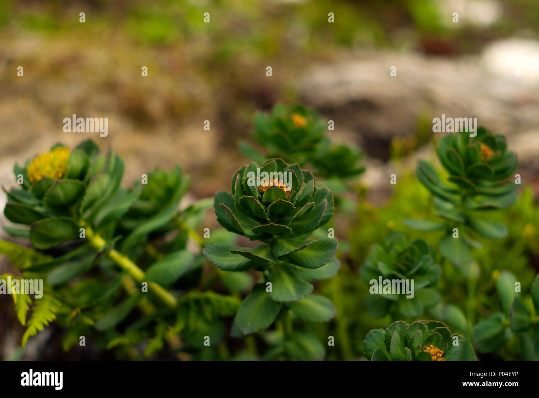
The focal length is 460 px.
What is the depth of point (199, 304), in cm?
39.3
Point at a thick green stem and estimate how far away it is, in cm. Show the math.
Location: (129, 266)
Edge pixels: (79, 224), (175, 305)
Span in pixels = sqrt((175 - 79)^2 + (305 - 224)^2) = 126 px
Physical span: about 10.3 cm
Depth = focal length * physical span / span in pixels = 460 * 10.3 / 126 = 37.6 cm
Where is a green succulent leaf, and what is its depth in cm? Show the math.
Location: (227, 258)
Edge pixels: (204, 248), (253, 267)
Span in pixels = sqrt((253 - 204)^2 + (267 - 248)^2) = 53 px
Physical span: about 3.6 cm
Depth = focal length * physical span / span in pixels = 460 * 3.6 / 53 = 31.2 cm
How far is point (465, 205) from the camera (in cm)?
38.8
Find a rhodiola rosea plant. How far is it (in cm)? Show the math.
Location: (467, 203)
Edge pixels: (469, 134), (469, 337)
Span in pixels = 337 - 134 = 203 px
Physical span: about 16.9 cm
Depth = focal length * physical span / span in pixels = 460 * 16.9 / 203 = 38.3 cm
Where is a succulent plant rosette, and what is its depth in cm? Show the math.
Location: (280, 243)
Edge pixels: (267, 160), (291, 351)
Span in pixels = sqrt((291 - 267)^2 + (351 - 160)^2) = 193 px
Physical span: about 13.2 cm
Depth = focal length * physical span / span in pixels = 460 * 13.2 / 193 = 31.5 cm
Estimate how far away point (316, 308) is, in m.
0.347
